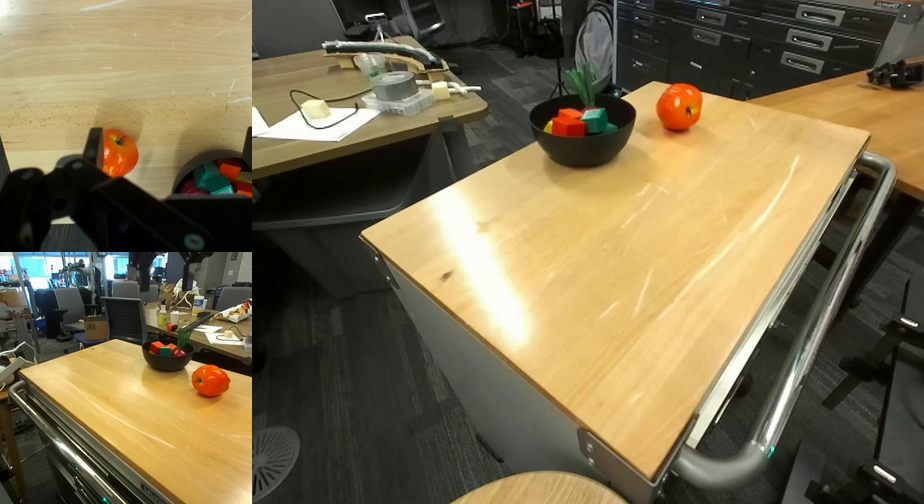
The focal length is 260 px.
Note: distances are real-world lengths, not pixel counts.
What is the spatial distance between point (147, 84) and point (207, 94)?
0.094 m

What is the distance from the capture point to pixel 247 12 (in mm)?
352

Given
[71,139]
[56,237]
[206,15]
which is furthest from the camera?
[56,237]

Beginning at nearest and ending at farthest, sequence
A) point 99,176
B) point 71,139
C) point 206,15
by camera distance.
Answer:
1. point 99,176
2. point 206,15
3. point 71,139

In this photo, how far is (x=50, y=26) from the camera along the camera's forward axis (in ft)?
1.285

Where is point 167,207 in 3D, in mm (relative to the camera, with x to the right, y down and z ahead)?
(13, 25, 78)

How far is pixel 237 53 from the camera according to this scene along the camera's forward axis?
37.1 cm

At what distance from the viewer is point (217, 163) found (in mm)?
426

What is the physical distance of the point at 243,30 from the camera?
0.360 m

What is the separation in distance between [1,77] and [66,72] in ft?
0.357

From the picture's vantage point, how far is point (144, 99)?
1.347ft

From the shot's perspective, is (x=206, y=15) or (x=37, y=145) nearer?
(x=206, y=15)

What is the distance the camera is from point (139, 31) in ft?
1.231

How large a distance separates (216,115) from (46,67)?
0.283m

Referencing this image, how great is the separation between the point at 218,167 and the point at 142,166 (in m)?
0.129

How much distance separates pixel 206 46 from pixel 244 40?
0.176 feet

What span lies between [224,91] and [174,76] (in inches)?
3.19

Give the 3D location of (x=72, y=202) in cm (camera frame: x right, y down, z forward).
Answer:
(-2.4, 3.4, 11.6)

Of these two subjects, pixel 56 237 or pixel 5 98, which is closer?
pixel 5 98

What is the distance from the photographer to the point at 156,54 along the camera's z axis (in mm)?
384

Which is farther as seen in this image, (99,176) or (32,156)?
(32,156)

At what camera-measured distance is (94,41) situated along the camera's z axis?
1.278 ft

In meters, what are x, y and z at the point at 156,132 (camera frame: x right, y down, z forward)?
(0.050, 0.010, 0.426)
